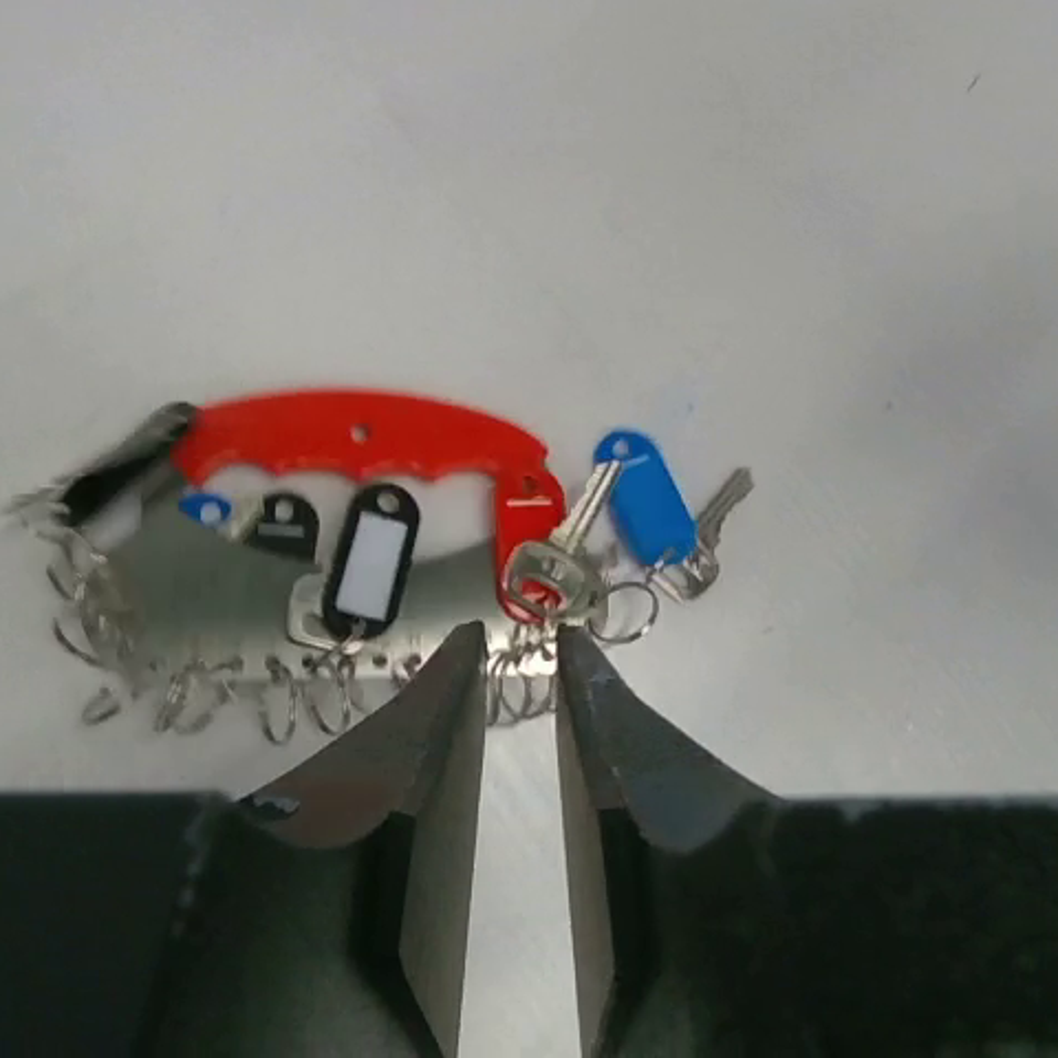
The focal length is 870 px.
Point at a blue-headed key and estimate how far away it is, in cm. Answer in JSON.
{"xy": [651, 516], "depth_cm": 27.6}
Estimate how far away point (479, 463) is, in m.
0.272
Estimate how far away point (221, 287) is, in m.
0.273
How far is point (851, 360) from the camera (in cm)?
31.3
